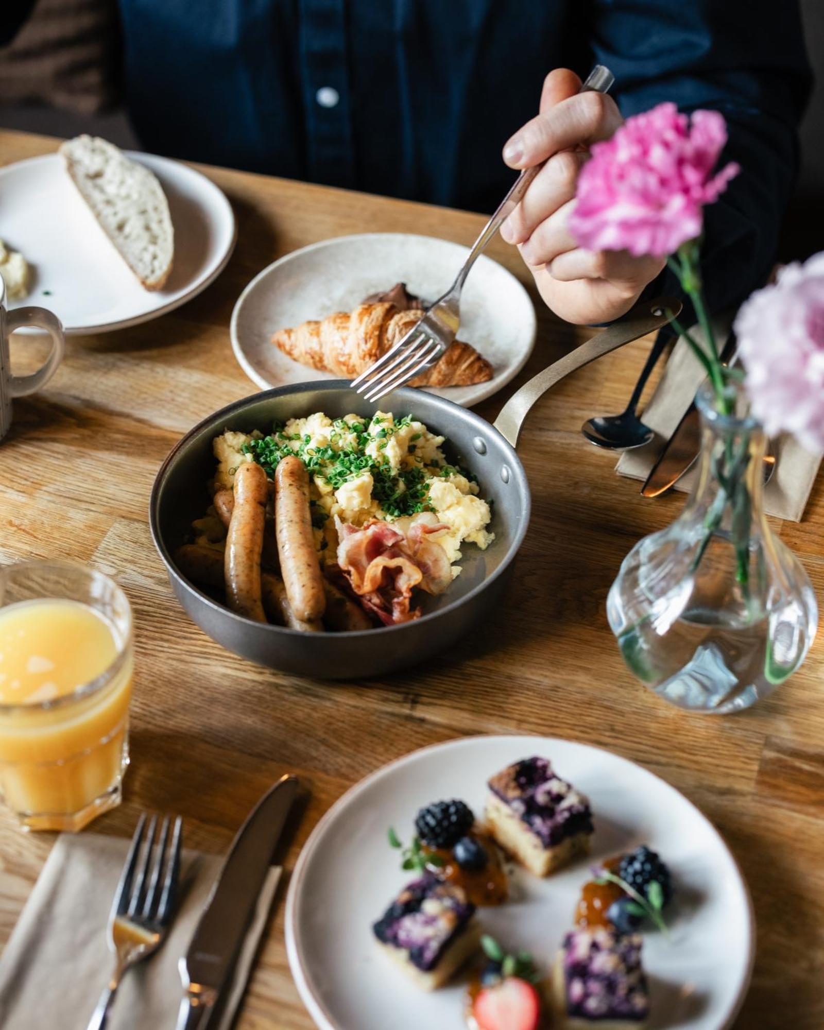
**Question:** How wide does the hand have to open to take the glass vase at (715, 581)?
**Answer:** 3.4 inches

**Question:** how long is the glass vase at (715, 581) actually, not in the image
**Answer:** About 5.6 inches.

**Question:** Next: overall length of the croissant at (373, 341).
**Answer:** I'd say 4.8 inches.

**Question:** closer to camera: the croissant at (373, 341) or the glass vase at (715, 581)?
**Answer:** Should be the glass vase.

